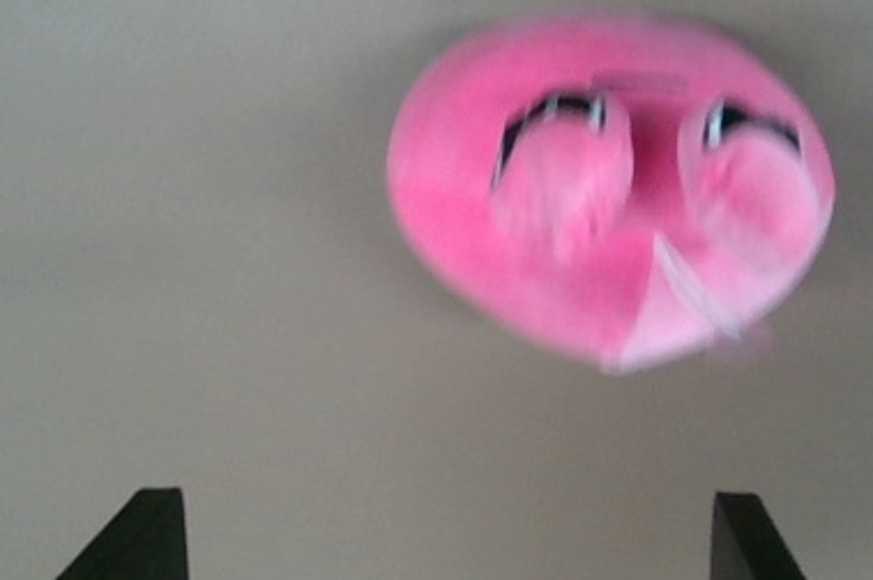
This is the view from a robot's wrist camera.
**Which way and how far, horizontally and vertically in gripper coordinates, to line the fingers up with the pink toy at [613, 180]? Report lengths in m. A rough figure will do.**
0.04 right and 0.06 up

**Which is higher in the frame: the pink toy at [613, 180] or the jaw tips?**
the pink toy at [613, 180]

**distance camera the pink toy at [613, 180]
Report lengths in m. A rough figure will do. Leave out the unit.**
0.27

